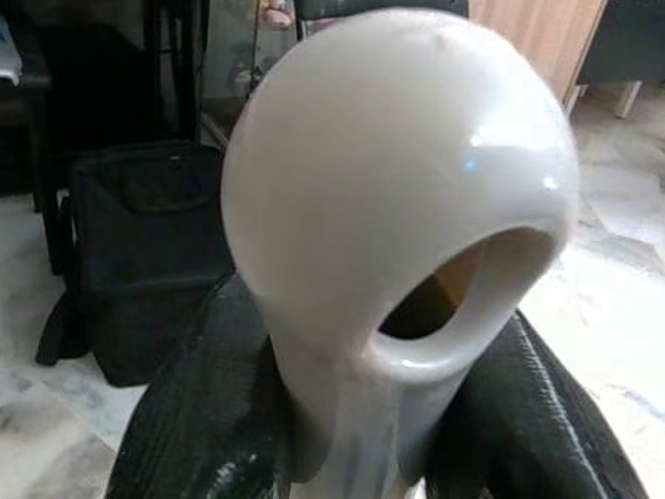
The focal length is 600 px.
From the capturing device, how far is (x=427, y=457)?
7.6 centimetres

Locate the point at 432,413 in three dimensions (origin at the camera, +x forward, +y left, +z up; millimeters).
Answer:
(66, -11, -18)

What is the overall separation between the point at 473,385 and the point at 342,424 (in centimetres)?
1.8

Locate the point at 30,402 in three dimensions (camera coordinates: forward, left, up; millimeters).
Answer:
(970, 503, -255)

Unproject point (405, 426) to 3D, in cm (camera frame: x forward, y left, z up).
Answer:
(6.5, -0.8, -1.9)

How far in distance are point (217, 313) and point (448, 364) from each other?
28mm

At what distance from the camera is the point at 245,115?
0.207ft

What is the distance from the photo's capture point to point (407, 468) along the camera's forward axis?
74 mm

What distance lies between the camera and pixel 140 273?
91.9 centimetres

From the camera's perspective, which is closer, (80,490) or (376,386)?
(376,386)

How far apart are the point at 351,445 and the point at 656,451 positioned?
4.129 ft

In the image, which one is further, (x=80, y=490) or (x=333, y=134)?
(x=80, y=490)

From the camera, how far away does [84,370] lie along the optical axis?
1038mm

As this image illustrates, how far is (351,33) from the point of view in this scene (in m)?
0.060

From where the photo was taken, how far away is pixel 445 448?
2.97 inches

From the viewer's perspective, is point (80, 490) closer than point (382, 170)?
No

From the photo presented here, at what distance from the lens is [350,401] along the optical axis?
2.39 inches

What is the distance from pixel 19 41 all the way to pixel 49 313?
502 mm

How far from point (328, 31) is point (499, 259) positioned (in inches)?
1.15

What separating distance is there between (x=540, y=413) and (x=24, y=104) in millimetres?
1079

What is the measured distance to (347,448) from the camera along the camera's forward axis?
0.067 metres
